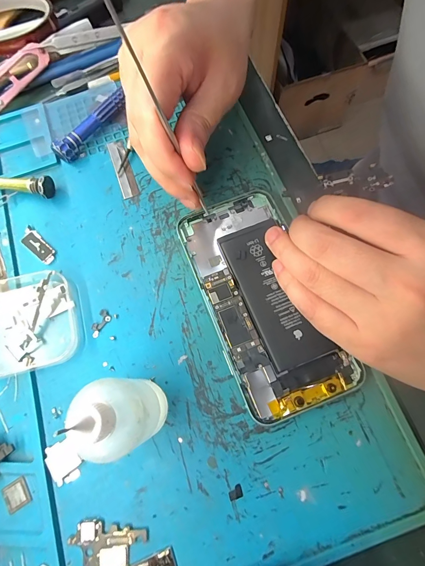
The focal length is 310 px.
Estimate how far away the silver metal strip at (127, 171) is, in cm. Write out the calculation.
Edges: (114, 142), (132, 198)
Real span parallel to the image plane ≈ 4.7 cm
Span in pixels = √((132 − 114)² + (198 − 142)²) = 59 px
Distance from the camera = focal length × real span / span in pixels = 310 × 4.7 / 59 = 24.7 cm
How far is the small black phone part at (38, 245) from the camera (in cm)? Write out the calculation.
Edges: (25, 232), (54, 261)
Real span parallel to the image plane ≈ 3.0 cm
Span in pixels = √((54 − 25)² + (261 − 232)²) = 41 px
Distance from the camera = focal length × real span / span in pixels = 310 × 3.0 / 41 = 22.7 cm
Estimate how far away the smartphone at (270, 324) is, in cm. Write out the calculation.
Edges: (216, 205), (313, 407)
Real span parallel to the image plane ≈ 15.0 cm
Span in pixels = √((313 − 216)² + (407 − 205)²) = 224 px
Distance from the camera = focal length × real span / span in pixels = 310 × 15.0 / 224 = 20.8 cm
